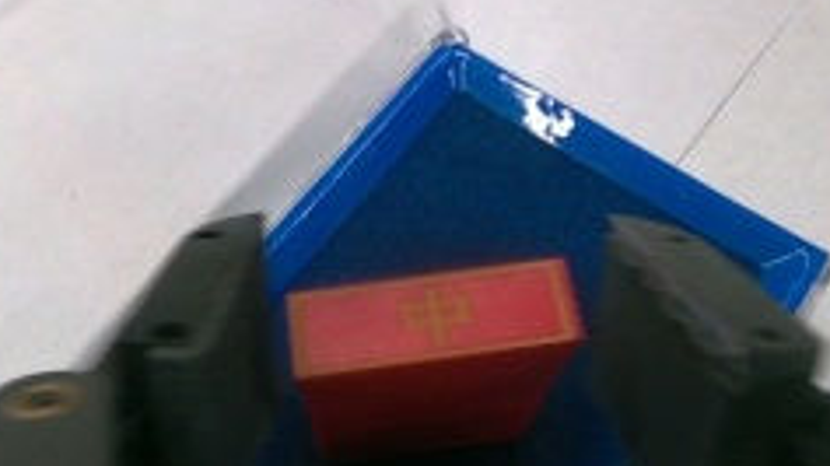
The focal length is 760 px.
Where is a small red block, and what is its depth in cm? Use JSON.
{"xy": [436, 355], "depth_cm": 8.4}
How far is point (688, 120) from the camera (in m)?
0.163
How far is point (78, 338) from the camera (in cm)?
14.6
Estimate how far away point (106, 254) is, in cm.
15.2
